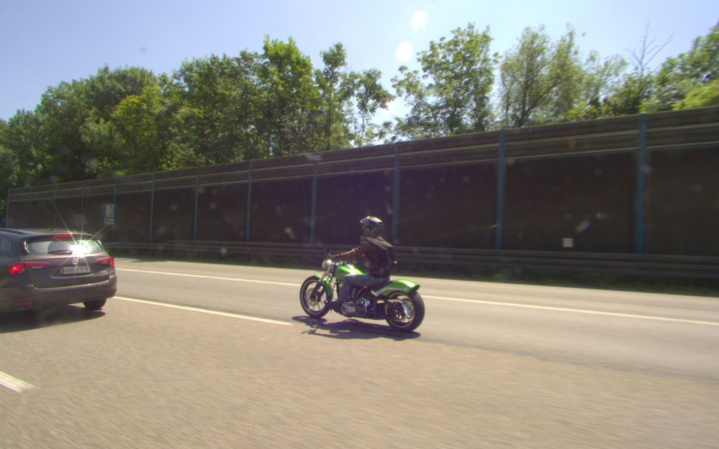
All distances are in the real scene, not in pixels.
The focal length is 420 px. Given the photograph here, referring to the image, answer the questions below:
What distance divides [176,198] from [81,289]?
60.4 feet

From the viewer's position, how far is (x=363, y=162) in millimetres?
17522

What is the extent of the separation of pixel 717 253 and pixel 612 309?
19.1 feet

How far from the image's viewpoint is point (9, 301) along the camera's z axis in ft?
19.9

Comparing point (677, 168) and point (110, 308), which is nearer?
point (110, 308)

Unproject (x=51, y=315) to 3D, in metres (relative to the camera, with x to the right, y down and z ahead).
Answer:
(-5.32, 1.52, 7.18)

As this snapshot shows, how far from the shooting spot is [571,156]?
13517 millimetres

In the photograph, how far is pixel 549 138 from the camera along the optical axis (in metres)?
13.9

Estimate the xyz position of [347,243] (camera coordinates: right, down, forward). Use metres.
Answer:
(-0.49, 0.75, 17.63)

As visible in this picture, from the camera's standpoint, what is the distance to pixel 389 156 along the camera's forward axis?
55.5ft

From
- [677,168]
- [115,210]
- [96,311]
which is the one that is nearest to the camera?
[96,311]

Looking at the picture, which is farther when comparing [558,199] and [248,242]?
[248,242]

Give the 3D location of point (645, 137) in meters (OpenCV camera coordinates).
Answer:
(8.45, -2.47, 12.54)

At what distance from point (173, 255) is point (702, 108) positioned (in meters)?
22.6

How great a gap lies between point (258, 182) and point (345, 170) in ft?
16.3

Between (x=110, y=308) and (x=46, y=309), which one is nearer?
(x=46, y=309)

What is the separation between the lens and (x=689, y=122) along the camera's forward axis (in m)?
12.0

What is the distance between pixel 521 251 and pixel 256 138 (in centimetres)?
1976

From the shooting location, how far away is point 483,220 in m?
14.8

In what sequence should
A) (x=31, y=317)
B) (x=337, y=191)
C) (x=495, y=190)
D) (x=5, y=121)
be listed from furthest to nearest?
(x=5, y=121), (x=337, y=191), (x=495, y=190), (x=31, y=317)

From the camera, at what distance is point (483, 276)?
13.7m

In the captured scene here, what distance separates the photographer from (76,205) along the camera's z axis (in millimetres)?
29362

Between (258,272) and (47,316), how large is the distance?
817 cm
